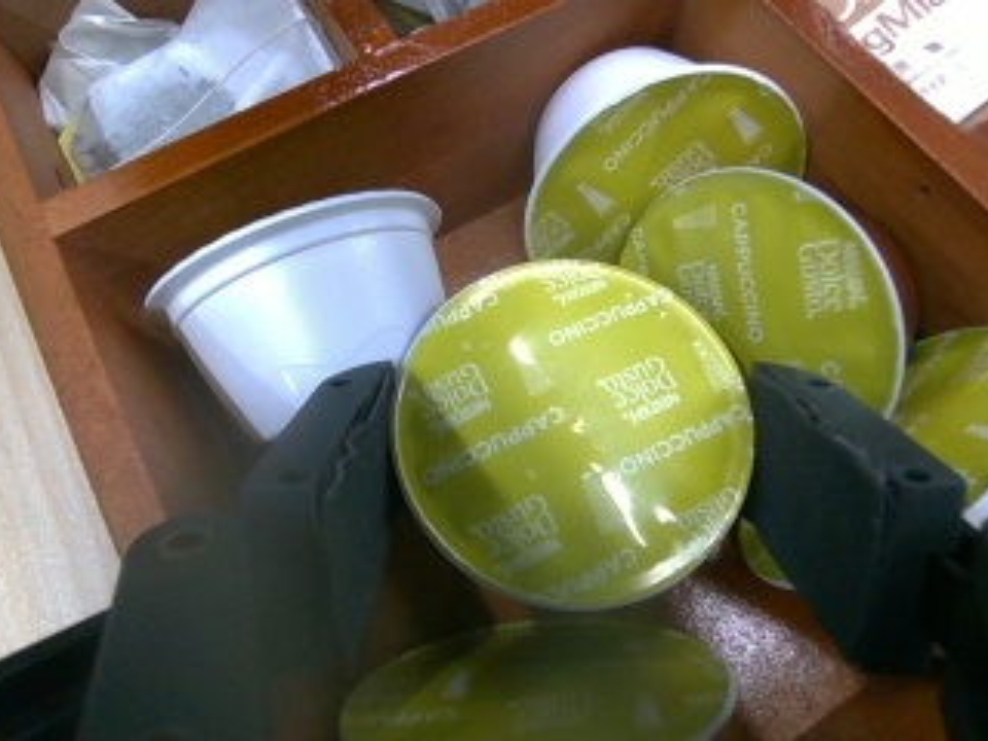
**Could you tell me the width of the lid at (572,421)?**
Roughly 45 mm.

